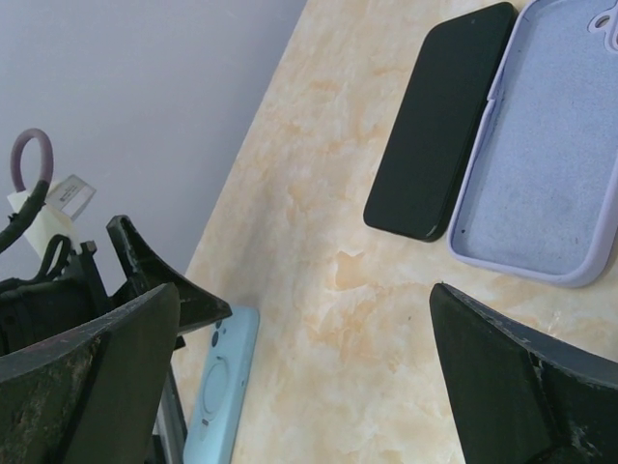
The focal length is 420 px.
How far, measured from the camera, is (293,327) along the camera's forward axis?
33.1 cm

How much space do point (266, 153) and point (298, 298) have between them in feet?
0.699

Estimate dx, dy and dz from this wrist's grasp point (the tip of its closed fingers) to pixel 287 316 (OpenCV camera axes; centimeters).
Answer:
(-1.7, 4.8, 19.4)

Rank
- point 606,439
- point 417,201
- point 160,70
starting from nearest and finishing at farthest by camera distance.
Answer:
point 606,439
point 417,201
point 160,70

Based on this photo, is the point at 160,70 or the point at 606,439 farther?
the point at 160,70

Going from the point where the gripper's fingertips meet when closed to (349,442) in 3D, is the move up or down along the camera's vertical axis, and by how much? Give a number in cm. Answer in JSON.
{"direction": "down", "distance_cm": 10.3}

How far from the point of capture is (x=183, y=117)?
22.75 inches

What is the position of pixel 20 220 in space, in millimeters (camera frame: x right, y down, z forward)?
(-194, -7, 282)

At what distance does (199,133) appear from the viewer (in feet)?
1.946

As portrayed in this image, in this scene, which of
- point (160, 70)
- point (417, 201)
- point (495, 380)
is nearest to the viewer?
point (495, 380)

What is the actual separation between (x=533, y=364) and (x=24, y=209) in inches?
12.62

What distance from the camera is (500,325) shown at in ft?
0.337

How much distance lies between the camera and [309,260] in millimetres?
342

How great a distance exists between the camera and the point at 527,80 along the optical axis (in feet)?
0.709

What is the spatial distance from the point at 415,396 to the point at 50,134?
0.526 m

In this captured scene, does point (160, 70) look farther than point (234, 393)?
Yes

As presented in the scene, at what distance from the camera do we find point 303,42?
0.502 m

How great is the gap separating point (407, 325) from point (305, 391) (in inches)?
3.91

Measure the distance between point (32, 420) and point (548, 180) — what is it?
0.676 feet

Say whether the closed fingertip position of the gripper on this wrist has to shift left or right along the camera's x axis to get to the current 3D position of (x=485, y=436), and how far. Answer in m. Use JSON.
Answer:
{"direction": "right", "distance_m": 0.045}

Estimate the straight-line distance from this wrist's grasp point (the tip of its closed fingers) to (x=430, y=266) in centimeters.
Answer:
11.2

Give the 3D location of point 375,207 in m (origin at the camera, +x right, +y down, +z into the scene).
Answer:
(0.045, -0.017, 0.282)

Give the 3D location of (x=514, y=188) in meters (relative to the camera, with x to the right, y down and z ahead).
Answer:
(0.102, -0.021, 0.204)

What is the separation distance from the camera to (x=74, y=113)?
52.4 cm

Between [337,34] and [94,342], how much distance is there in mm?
417

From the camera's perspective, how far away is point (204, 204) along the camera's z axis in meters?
0.628

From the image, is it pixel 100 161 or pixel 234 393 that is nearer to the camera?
pixel 234 393
